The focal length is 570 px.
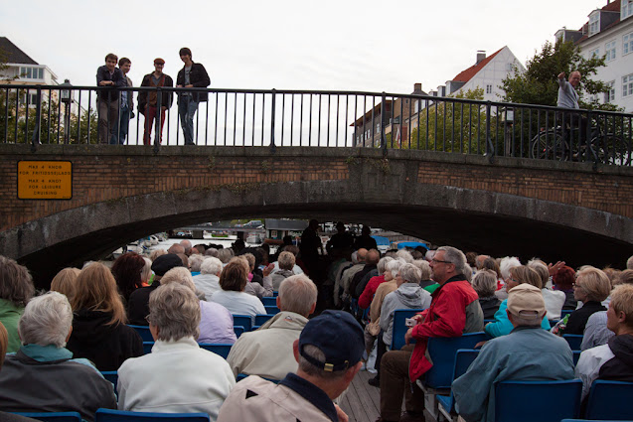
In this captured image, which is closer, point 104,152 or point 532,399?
point 532,399

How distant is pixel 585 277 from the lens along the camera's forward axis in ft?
16.3

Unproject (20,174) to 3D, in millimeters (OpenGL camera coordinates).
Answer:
(-5314, 660, -10258)

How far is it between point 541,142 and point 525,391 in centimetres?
1081

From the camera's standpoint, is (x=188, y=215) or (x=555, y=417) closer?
(x=555, y=417)

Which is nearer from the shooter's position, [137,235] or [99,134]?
[99,134]

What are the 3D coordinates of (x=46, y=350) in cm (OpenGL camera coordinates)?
(-137, -71, -290)

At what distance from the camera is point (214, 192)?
10.6 metres

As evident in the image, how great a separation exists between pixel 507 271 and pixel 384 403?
9.34 ft

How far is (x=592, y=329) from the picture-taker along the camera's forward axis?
170 inches

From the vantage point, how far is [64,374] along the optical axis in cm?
288

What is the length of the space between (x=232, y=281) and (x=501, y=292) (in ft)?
9.81

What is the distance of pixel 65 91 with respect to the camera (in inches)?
409

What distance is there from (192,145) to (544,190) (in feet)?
23.1

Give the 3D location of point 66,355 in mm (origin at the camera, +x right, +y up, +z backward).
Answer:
(-1298, -752, -2963)

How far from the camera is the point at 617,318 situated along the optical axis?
3.62m

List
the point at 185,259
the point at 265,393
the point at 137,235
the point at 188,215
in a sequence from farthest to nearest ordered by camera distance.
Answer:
the point at 137,235 > the point at 188,215 > the point at 185,259 > the point at 265,393

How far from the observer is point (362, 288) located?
8148 mm

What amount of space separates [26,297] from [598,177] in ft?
36.6

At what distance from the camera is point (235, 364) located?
3482 mm

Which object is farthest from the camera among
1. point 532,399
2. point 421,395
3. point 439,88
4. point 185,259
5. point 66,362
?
point 439,88

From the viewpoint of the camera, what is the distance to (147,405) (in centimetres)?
293

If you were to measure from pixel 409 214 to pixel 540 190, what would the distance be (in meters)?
4.41
